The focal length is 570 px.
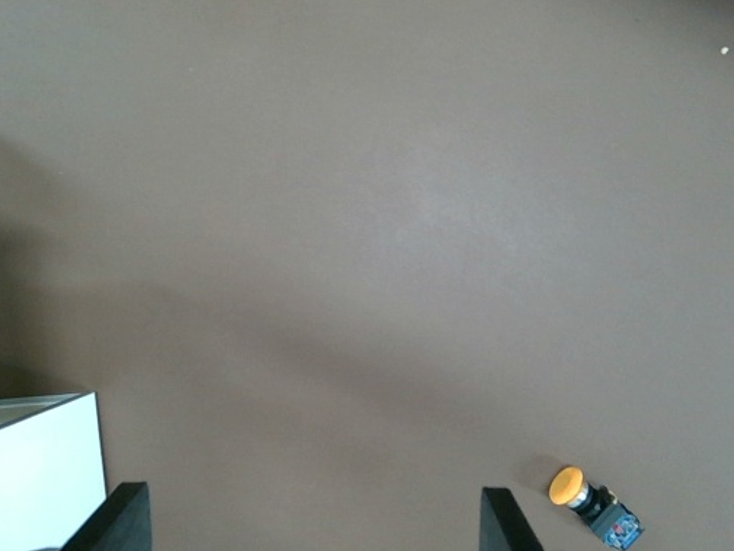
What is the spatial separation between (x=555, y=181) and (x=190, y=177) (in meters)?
0.345

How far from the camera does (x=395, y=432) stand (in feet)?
1.770

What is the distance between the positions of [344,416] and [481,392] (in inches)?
5.24

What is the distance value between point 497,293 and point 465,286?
30mm

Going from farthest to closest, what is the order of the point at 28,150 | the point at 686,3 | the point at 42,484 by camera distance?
the point at 28,150
the point at 686,3
the point at 42,484

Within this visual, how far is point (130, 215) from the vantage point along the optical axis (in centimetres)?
55.0

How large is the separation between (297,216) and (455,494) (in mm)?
308

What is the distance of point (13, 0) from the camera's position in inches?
21.67

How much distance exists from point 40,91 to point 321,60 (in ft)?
0.920

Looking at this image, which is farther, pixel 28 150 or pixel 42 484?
pixel 28 150

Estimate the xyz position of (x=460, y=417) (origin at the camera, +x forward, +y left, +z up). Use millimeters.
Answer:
(535, -89, -136)

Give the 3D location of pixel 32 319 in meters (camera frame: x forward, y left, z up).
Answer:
(0.561, 0.339, -0.045)

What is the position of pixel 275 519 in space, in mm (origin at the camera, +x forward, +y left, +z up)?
(551, 91, -243)

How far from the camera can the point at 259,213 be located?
542mm

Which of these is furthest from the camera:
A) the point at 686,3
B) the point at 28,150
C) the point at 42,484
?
the point at 28,150

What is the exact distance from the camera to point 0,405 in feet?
1.712

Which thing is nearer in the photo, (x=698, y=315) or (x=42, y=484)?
(x=42, y=484)

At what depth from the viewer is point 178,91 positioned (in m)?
0.543

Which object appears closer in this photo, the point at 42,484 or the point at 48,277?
the point at 42,484

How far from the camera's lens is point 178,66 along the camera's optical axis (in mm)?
542

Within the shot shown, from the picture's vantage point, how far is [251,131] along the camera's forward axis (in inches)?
21.24

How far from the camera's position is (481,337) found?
0.531 metres

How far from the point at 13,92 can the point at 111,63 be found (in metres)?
0.105
